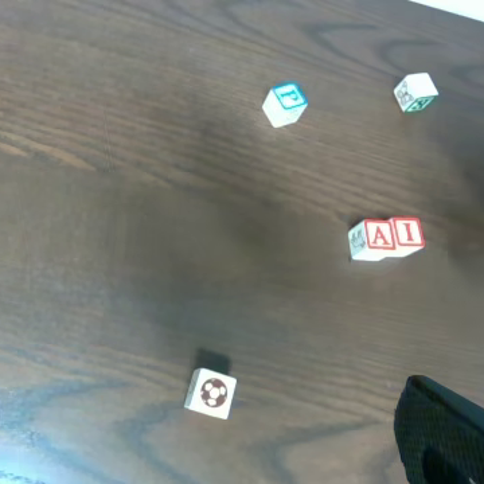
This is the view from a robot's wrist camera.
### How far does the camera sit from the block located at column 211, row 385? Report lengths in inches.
The block located at column 211, row 385 sits about 13.1in away.

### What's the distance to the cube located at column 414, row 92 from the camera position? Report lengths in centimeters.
47.8cm or so.

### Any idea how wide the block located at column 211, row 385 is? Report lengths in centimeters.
About 3.3cm.

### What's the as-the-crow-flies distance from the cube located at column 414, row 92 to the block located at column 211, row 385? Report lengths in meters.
Roughly 0.386m.

